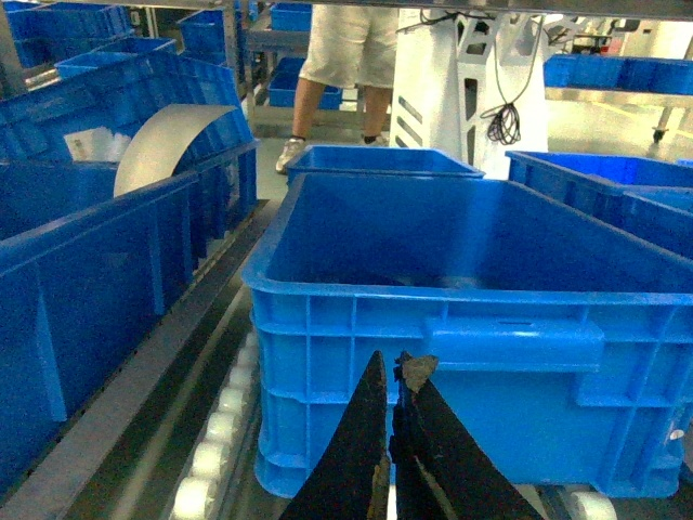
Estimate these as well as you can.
The distance from the camera to pixel (334, 338) is 26 centimeters.
From pixel (290, 207) to pixel (334, 338) it is 21 centimeters.
The z-distance from the camera to pixel (308, 379) is 27 centimeters.
From where the picture was taken, pixel (146, 271) is about 49 centimeters away.
Of the two, pixel (148, 301) and pixel (290, 207), the one nearest the camera is pixel (290, 207).
Measured point to point, pixel (185, 346) and pixel (308, 379) are 24 centimeters apart.
The distance separating pixel (146, 271) and pixel (578, 420) is roughly 44 centimeters.
